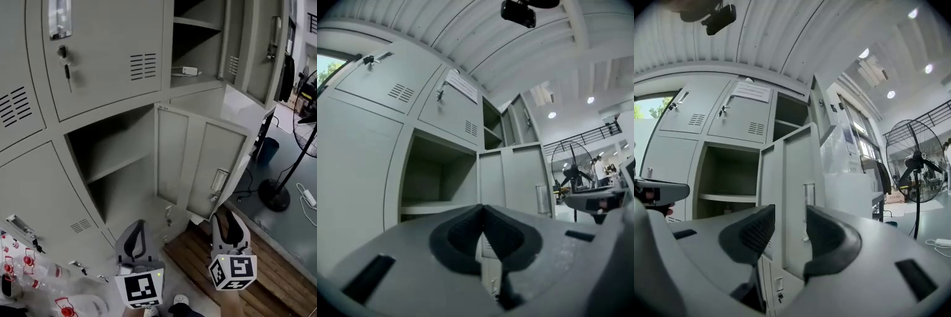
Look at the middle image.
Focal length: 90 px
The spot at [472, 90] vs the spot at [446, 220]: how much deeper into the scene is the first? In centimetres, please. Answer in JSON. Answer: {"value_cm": 42.5}
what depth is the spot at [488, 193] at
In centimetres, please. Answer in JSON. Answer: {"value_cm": 32.3}
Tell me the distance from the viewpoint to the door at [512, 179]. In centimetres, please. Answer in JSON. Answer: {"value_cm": 29.6}
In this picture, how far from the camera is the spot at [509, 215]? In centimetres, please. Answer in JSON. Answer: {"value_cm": 7.5}
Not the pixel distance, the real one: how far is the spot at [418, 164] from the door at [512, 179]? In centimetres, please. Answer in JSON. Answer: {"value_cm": 55.9}
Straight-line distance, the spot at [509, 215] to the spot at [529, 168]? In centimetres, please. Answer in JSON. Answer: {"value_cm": 25.9}
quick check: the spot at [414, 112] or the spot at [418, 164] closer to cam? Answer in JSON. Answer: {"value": "spot at [414, 112]"}
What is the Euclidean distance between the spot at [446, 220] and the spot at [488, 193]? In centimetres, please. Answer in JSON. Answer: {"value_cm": 27.4}
